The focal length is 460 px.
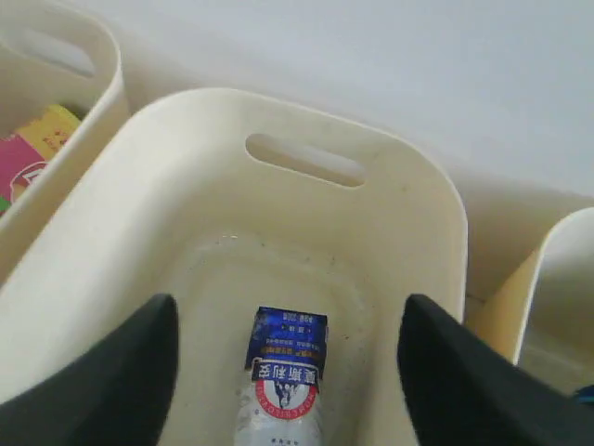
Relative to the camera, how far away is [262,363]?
0.867 ft

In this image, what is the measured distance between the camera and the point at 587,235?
0.237 meters

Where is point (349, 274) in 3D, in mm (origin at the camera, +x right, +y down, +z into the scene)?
(40, 53, 341)

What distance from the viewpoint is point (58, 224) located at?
198 millimetres

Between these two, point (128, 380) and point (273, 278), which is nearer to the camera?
point (128, 380)

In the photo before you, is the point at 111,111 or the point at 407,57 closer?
the point at 407,57

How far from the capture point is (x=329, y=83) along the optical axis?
0.803 ft

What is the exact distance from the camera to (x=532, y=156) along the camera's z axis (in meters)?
0.230

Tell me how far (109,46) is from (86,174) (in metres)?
0.100

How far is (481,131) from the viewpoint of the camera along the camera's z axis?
230mm

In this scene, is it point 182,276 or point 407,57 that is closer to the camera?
point 407,57

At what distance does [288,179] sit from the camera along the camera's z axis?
0.297m

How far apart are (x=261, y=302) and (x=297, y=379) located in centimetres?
8.2

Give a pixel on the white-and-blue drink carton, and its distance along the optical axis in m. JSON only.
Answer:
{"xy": [285, 366], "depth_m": 0.261}

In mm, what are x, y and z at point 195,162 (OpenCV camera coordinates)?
(-62, -25, 282)

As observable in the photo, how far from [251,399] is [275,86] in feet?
0.578

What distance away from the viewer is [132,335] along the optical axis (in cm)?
9.1

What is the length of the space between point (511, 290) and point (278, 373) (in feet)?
0.431
